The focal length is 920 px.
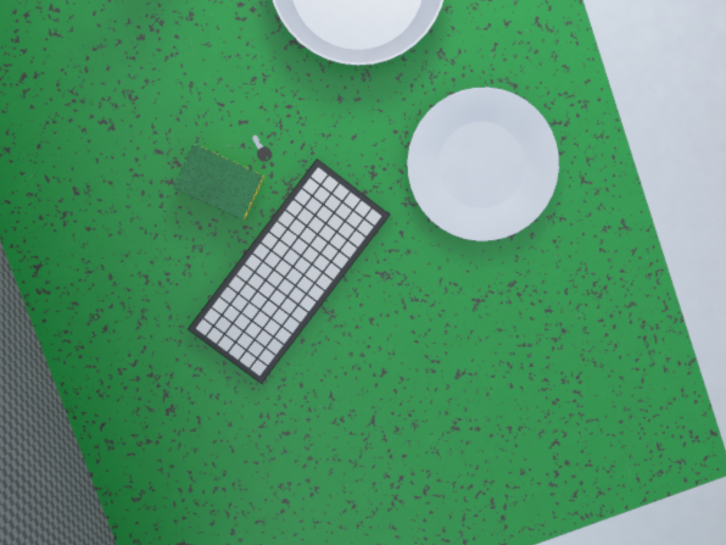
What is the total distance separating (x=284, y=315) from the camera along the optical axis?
4.234 ft

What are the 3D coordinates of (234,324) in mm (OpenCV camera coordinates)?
(-180, 74, 1292)

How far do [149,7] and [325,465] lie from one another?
688 mm

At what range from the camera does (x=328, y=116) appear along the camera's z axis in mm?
1288

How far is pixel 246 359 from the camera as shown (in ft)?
4.244

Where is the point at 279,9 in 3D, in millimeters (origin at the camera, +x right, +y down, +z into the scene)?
(-112, -353, 1232)

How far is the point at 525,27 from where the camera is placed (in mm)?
1288

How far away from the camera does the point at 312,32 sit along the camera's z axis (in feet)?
4.174

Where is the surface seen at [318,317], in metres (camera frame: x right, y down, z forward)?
(-0.063, 0.064, 1.310)

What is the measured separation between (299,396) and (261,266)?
196 millimetres

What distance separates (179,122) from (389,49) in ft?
1.010

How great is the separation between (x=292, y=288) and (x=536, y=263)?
0.350 meters

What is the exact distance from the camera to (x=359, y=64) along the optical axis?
123.9 cm

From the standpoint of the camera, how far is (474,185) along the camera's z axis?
1.299m

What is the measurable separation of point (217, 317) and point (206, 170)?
20.5 centimetres

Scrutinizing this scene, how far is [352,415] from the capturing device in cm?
132.2

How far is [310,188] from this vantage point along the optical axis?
1.278 meters

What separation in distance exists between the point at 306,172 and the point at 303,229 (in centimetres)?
8.0
